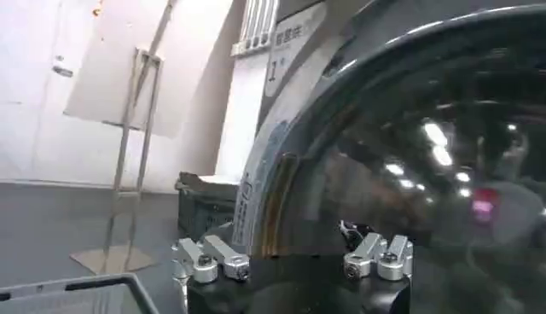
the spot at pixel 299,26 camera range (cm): 42.4
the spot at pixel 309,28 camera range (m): 0.405
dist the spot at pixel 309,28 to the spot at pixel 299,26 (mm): 26
